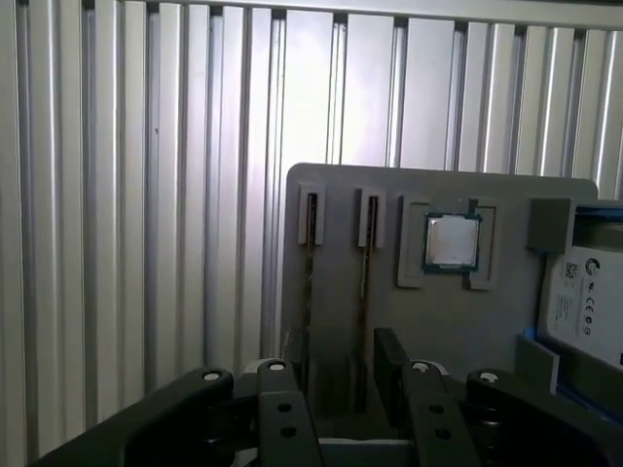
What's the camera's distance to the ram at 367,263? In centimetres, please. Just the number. 24.4
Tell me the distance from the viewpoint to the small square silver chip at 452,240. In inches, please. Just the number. 9.4
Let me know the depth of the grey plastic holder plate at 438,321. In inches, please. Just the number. 10.0
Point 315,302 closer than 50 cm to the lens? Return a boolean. True
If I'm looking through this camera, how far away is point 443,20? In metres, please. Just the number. 0.244
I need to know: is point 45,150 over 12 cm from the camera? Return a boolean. True
